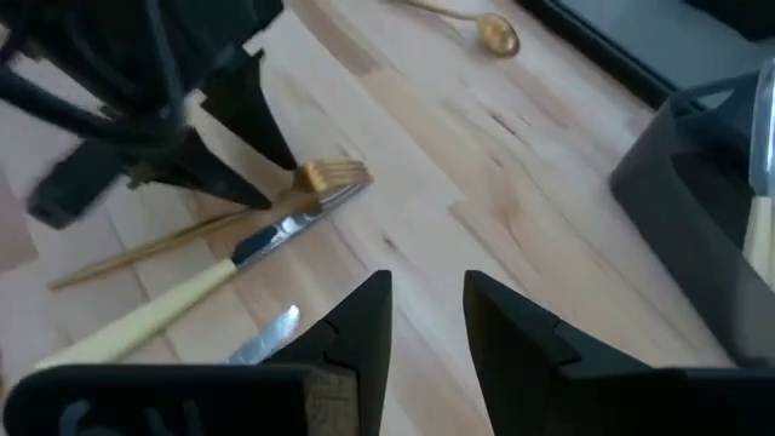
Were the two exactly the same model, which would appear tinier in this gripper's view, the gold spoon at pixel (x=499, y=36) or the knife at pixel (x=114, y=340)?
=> the gold spoon
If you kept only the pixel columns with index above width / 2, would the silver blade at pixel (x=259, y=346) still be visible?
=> no
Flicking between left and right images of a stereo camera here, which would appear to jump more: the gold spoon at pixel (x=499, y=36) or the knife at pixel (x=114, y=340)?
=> the knife
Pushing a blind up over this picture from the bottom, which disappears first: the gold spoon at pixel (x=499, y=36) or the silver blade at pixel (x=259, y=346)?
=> the silver blade
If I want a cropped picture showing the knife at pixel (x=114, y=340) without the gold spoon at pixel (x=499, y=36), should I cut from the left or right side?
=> right
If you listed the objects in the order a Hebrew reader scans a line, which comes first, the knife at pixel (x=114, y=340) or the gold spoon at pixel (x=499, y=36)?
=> the gold spoon
